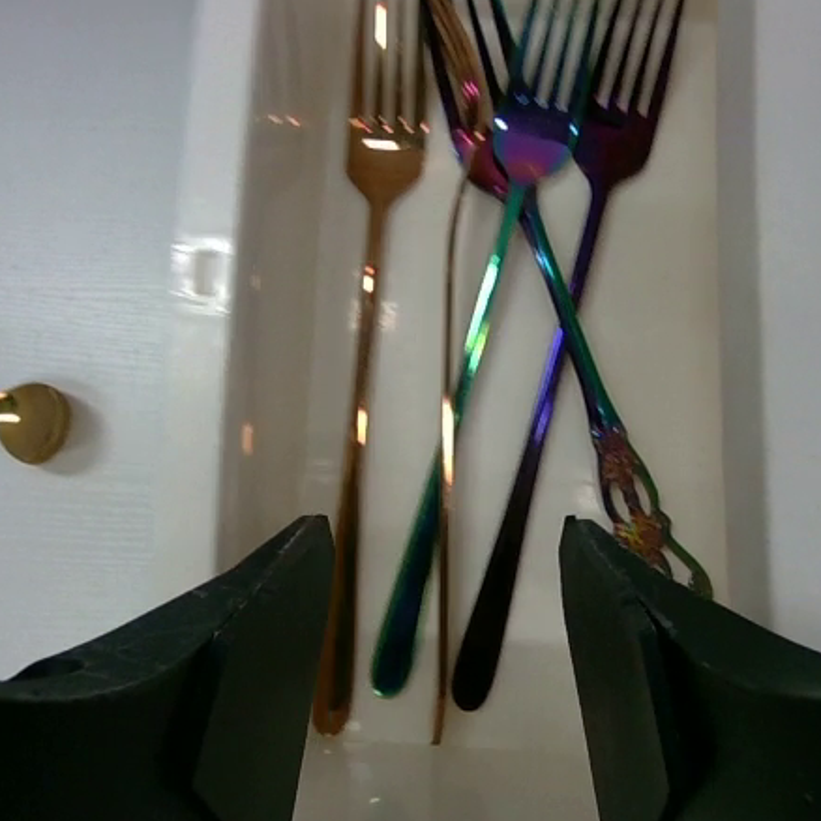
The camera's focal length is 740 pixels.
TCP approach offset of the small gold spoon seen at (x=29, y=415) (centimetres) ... 15.5
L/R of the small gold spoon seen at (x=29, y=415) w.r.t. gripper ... left
